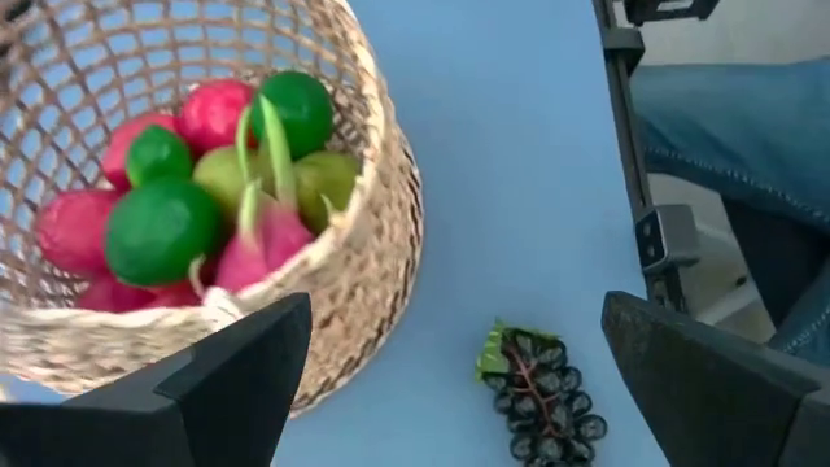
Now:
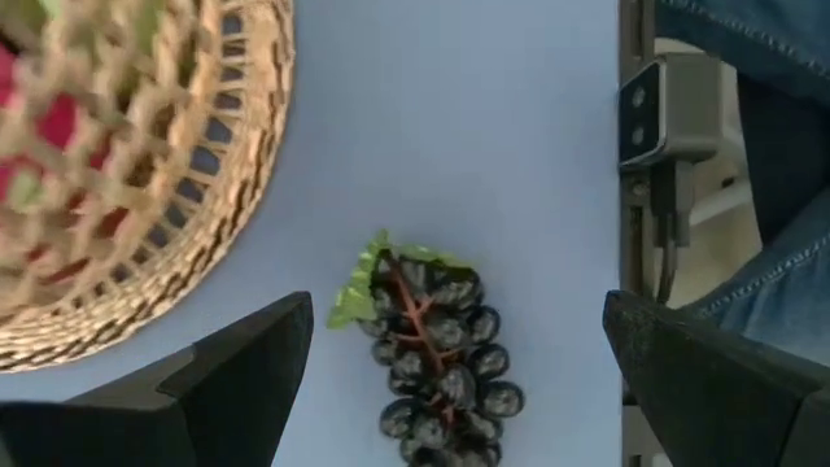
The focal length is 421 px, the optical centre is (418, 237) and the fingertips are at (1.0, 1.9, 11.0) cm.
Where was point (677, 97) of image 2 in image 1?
[670, 230]
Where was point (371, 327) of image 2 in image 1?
[494, 384]
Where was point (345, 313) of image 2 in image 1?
[484, 370]
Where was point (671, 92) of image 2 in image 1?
[665, 227]
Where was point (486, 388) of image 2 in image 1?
[580, 420]
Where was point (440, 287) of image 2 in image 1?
[540, 353]
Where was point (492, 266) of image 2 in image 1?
[569, 341]
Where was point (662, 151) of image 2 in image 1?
[667, 260]
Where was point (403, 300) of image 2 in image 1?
[517, 363]
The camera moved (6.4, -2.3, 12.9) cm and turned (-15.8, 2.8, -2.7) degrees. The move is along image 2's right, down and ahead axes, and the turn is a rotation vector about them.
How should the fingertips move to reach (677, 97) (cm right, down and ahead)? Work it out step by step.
Same point in image 1: (670, 230)
Lens distortion: small
Corrected for the turn = (670, 230) rotated by (15.8, -2.8, 2.7) degrees = (655, 124)
Disparity in y = 124 - 97 = 27 px
Pixels from centre = 124 - 237 = -113 px
Depth = (focal length * move down - pixels from centre * move ahead) / disparity = (421 * (-2.3) - (-113) * 12.9) / 27 = (-968.3 - (-1457.7)) / 27 = 489.4 / 27 = 18.1 cm
Right of the camera: about 11.3 cm
Down from the camera: about -6.1 cm
Offset = (right, down, depth) - fingertips = (11.3, -6.1, 18.1) - (1.0, 1.9, 11.0) = (10.3, -8.0, 7.1) cm
Is that point where the fingertips would close? no
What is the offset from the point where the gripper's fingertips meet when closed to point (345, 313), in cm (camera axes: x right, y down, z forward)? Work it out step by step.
Same point in image 1: (484, 370)
Lens distortion: small
Corrected for the turn = (484, 370) rotated by (15.8, -2.8, 2.7) degrees = (457, 252)
Disparity in x = 457 - 345 = 112 px
Pixels from centre = 457 - 418 = 39 px
Depth = (focal length * move right - pixels from centre * move ahead) / disparity = (421 * 6.4 - 39 * 12.9) / 112 = (2694.4 - 503.1) / 112 = 2191.3 / 112 = 19.6 cm
Right of the camera = (x - centre x) * depth / focal length = (345 - 418) * 19.6 / 421 = -3.4 cm
Down from the camera = (y - centre y) * depth / focal length = (313 - 237) * 19.6 / 421 = 3.5 cm
Offset = (right, down, depth) - fingertips = (-3.4, 3.5, 19.6) - (1.0, 1.9, 11.0) = (-4.4, 1.6, 8.6) cm
Is that point where the fingertips would close? no
